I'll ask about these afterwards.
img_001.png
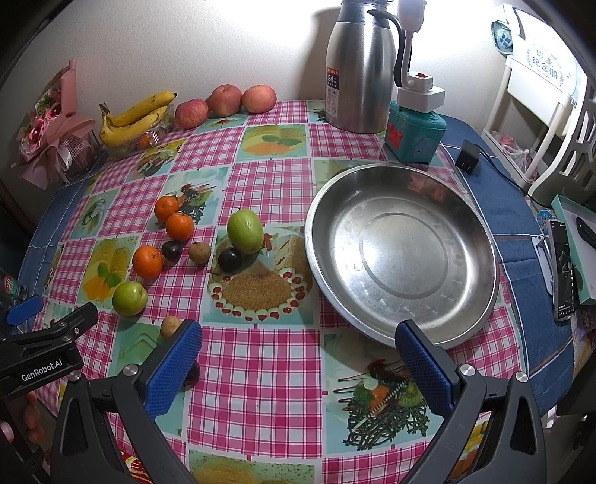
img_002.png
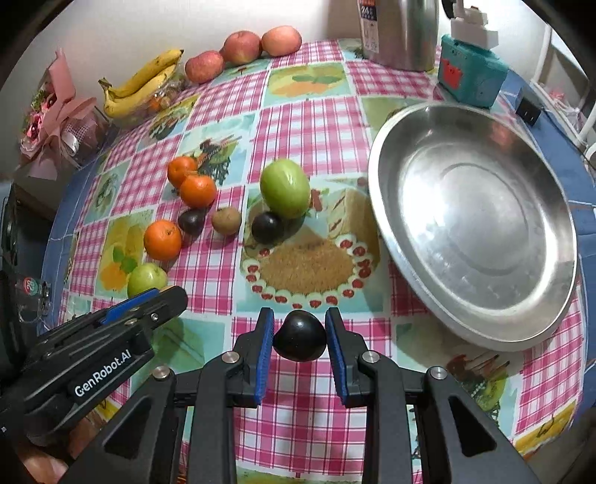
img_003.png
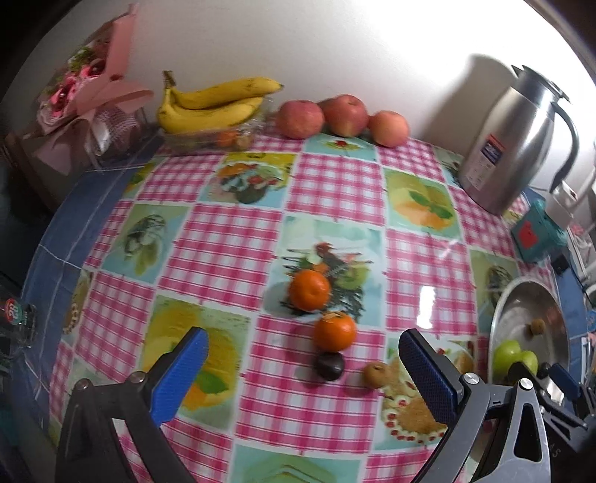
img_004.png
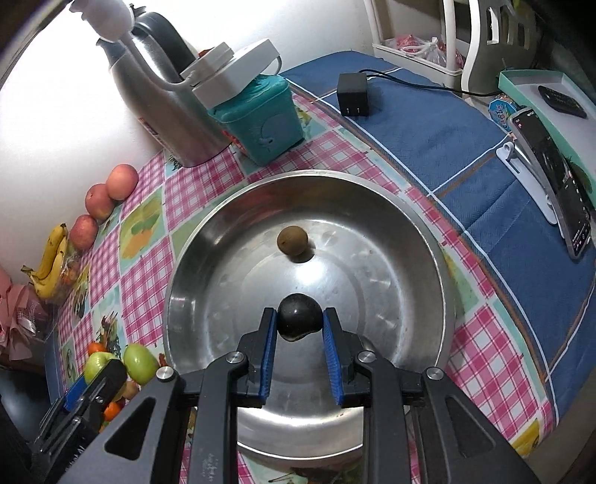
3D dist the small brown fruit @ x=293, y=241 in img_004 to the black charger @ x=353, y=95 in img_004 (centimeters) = 19.2
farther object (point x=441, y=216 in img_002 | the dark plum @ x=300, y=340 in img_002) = point x=441, y=216 in img_002
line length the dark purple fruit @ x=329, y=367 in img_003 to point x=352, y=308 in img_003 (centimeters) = 6.4
